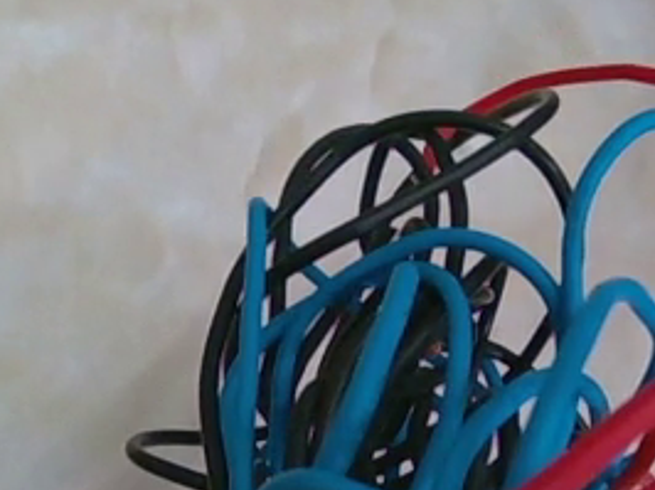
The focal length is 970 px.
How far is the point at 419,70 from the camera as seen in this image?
20.8 cm

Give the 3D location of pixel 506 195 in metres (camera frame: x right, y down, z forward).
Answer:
(0.036, -0.010, 0.200)

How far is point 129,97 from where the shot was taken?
0.175 m

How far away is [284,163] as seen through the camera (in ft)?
0.594

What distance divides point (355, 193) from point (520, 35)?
0.230ft

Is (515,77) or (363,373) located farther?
(515,77)

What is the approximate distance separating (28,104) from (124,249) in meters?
0.030

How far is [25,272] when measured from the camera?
150 millimetres

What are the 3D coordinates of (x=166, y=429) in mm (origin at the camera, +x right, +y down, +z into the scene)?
(-24, 28, 145)

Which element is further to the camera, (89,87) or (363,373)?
(89,87)

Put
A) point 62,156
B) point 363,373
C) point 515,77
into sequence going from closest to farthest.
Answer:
point 363,373 → point 62,156 → point 515,77

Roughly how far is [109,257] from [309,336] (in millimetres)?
72

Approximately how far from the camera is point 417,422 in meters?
0.088

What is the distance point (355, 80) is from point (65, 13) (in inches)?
2.25

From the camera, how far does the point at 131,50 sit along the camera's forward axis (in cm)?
18.0

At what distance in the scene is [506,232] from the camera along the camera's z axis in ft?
0.639

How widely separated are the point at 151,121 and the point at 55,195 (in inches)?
0.96

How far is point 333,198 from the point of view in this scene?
18.0cm

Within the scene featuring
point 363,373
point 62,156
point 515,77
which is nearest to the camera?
point 363,373

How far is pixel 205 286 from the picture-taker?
16.1 cm

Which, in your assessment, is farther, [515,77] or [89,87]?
[515,77]

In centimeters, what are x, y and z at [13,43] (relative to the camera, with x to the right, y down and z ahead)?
(-5.4, -3.4, 17.1)

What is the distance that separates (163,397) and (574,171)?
10.9 cm
